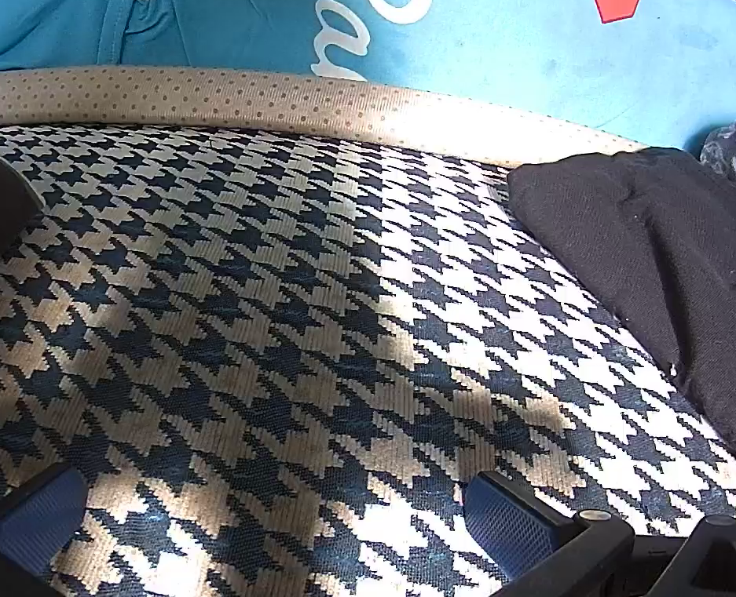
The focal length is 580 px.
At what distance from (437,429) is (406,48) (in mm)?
265

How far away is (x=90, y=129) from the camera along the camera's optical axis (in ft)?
1.08

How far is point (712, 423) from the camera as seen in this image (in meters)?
0.18

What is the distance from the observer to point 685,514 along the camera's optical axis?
0.15 meters

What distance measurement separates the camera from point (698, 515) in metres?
0.15

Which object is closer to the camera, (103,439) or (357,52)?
(103,439)

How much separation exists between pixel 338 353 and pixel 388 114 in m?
0.20

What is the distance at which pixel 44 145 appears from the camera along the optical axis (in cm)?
29.6

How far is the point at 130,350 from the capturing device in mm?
175

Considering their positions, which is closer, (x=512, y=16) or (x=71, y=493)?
(x=71, y=493)

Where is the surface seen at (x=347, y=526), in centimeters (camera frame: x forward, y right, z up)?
(13.7, -0.4, -5.6)

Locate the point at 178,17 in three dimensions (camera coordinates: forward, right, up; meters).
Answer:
(0.337, -0.116, 0.186)

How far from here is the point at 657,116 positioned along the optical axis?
35.6 centimetres

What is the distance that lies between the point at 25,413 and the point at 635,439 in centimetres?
19.0

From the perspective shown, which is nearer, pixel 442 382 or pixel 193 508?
pixel 193 508

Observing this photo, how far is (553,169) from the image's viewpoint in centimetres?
28.1

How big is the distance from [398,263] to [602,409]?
9.9cm
